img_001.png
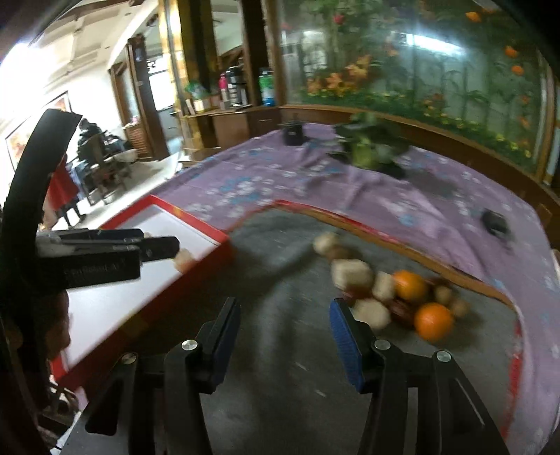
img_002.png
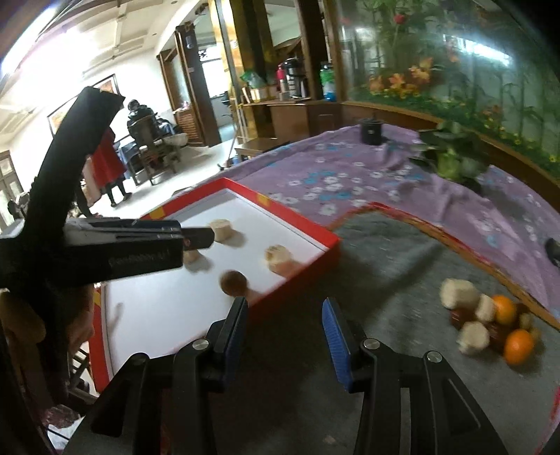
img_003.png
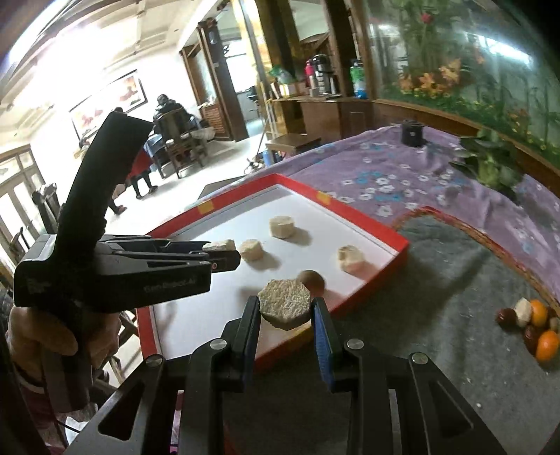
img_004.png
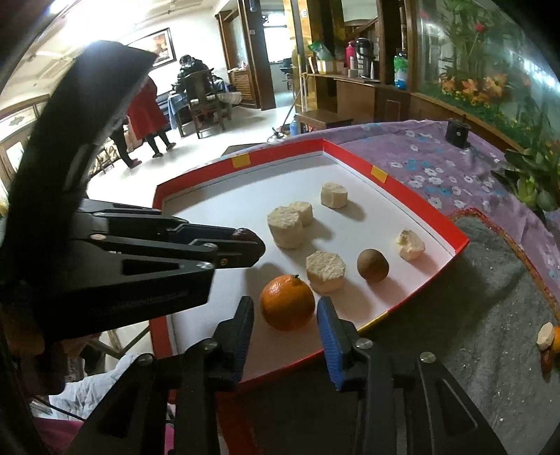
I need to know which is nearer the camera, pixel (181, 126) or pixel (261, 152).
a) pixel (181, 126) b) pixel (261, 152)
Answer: b
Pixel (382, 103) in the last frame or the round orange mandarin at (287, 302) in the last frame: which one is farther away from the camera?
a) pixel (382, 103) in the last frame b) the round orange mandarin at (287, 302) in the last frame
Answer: a
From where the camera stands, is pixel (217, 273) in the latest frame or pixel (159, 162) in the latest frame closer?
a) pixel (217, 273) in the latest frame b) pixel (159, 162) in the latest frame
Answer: a
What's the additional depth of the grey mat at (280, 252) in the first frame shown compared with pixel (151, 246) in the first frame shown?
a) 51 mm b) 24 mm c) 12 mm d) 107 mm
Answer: d
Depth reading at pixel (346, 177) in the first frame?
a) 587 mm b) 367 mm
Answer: b
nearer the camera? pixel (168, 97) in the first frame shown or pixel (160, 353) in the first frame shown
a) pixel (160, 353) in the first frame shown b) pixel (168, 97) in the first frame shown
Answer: a
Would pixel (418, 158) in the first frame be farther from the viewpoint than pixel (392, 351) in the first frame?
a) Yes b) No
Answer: a
